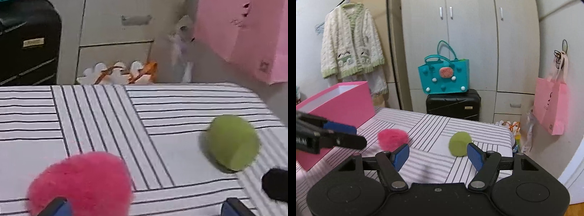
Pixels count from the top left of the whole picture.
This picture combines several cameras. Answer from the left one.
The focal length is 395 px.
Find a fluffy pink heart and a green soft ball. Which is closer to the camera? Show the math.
Fluffy pink heart: pixel (83, 195), depth ≈ 21.6 cm
Green soft ball: pixel (232, 142), depth ≈ 29.6 cm
Comparison: 21.6 < 29.6
Closer to the camera: fluffy pink heart
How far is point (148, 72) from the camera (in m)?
1.16
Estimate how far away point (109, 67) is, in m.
1.24
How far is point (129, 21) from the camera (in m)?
1.18
